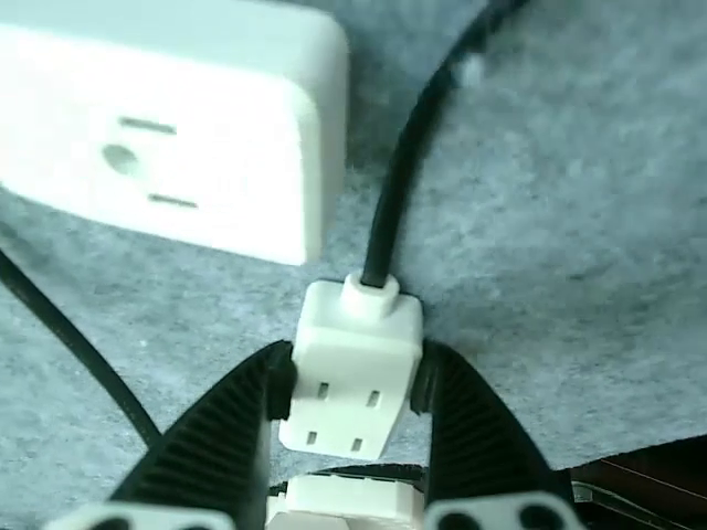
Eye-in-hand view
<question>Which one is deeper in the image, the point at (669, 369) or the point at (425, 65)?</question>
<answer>The point at (669, 369)</answer>
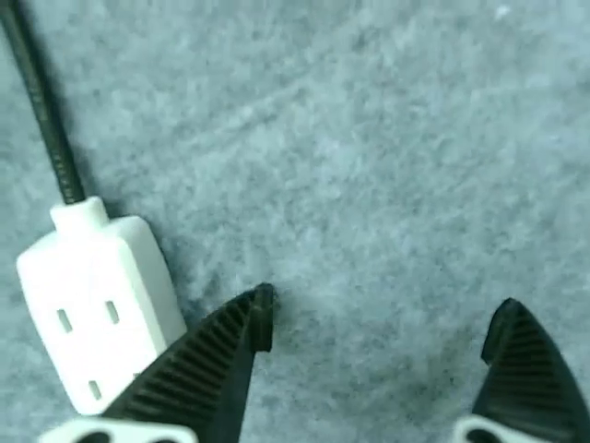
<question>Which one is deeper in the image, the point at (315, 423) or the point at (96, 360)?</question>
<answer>The point at (315, 423)</answer>
